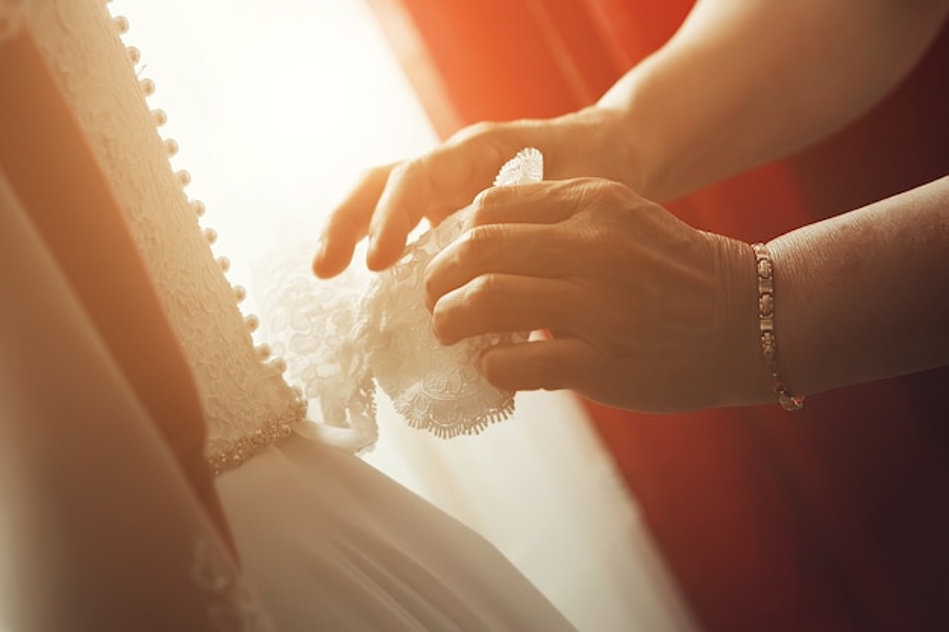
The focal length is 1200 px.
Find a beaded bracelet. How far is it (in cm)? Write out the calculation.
Position in the image: (769, 328)
Opposite edges: (757, 244), (786, 409)
Span in the image = √((786 − 757)² + (409 − 244)²) = 168 px
True span ≈ 6.2 cm
Depth = focal length × true span / span in the image = 1200 × 6.2 / 168 = 44.3 cm
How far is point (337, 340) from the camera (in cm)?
46.9
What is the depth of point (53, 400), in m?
0.32
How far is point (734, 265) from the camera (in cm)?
44.5
